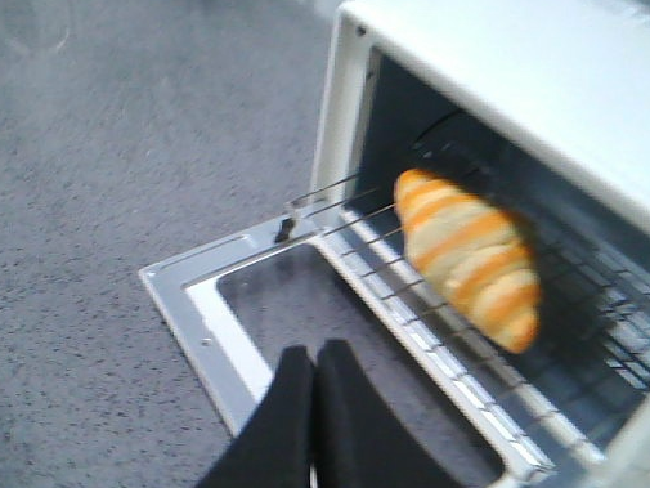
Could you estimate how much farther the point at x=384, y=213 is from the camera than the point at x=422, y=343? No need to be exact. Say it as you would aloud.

eight centimetres

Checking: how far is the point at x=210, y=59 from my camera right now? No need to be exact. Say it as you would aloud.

seventy-four centimetres

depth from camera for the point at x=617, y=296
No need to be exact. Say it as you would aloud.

forty-five centimetres

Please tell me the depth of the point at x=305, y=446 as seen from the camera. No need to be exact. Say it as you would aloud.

eight centimetres

